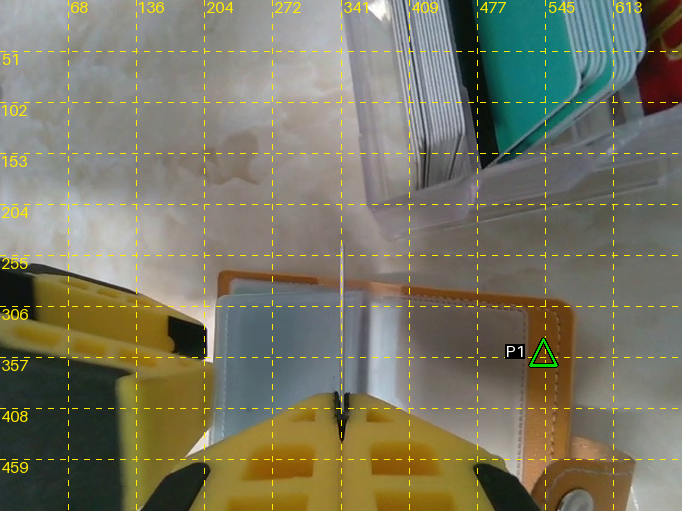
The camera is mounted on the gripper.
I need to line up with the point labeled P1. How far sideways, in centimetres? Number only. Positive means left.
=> -6.7
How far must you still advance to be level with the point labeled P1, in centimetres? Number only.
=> 4.2
